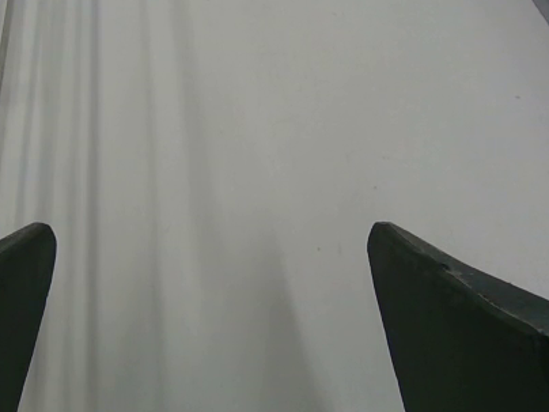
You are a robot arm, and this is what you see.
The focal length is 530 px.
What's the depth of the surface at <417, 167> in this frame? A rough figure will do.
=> 11 inches
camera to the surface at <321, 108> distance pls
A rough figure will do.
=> 11 inches
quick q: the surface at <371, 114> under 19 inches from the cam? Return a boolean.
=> True
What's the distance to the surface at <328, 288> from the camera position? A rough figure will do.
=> 9 inches
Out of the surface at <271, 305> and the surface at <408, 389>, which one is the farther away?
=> The surface at <271, 305>
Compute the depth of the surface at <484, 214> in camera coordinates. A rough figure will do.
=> 10 inches
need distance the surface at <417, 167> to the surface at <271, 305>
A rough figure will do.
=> 4 inches
